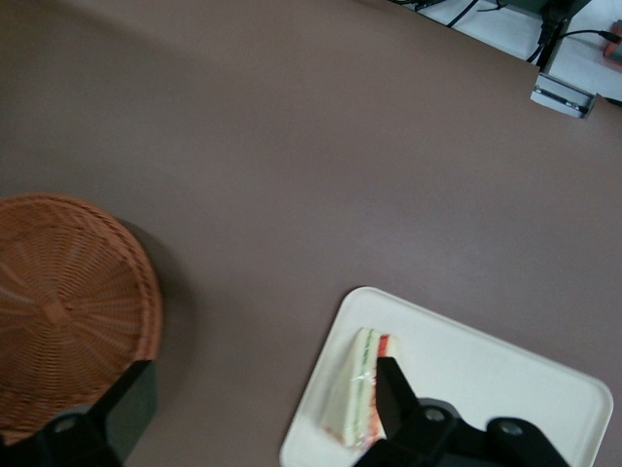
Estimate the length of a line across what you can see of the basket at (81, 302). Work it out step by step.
Real span ≈ 25.3 cm
Edge pixels: (81, 200), (81, 405)
Apparent span = 405 − 200 = 205 px
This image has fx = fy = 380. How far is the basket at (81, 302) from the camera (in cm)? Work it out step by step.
Depth = focal length × real span / apparent span = 380 × 25.3 / 205 = 46.9 cm
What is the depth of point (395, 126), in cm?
51.0
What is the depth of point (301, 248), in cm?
49.9
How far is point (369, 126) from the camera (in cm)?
50.9
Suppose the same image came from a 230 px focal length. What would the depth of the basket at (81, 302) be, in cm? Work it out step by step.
Depth = focal length × real span / apparent span = 230 × 25.3 / 205 = 28.4 cm
